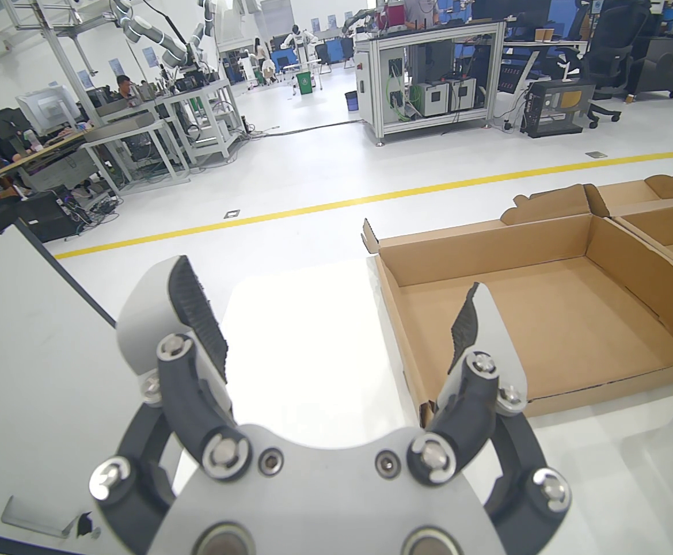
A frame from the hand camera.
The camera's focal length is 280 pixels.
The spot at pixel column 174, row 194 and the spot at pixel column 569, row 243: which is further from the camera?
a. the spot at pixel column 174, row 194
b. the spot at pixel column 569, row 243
a

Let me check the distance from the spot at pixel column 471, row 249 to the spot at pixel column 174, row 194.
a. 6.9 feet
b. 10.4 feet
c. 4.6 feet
b

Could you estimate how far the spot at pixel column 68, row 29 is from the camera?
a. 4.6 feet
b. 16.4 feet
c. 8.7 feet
c

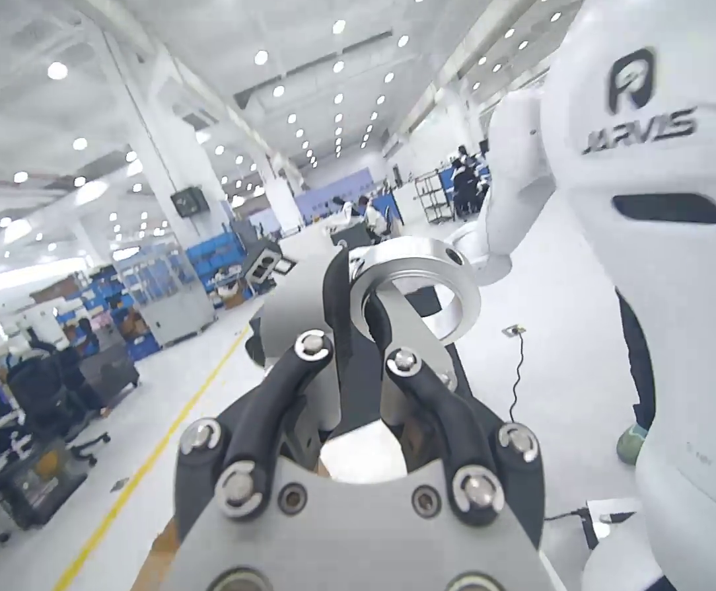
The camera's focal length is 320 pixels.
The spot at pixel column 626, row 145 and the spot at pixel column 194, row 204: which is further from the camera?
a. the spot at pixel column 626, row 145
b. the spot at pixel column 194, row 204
b

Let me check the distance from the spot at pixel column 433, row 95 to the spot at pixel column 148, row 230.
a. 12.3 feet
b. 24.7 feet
b

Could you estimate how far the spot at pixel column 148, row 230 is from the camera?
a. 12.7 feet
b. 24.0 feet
b

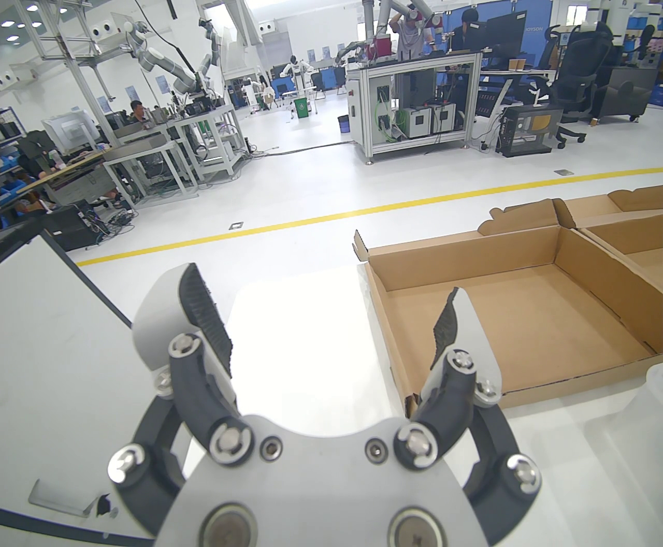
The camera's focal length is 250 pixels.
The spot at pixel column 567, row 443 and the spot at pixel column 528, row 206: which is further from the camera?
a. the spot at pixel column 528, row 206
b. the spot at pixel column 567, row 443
a

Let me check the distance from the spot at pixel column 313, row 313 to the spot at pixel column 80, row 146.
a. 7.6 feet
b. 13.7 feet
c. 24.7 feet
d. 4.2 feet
b

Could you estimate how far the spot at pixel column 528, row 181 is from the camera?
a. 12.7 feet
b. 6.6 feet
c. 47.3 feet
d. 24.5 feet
b

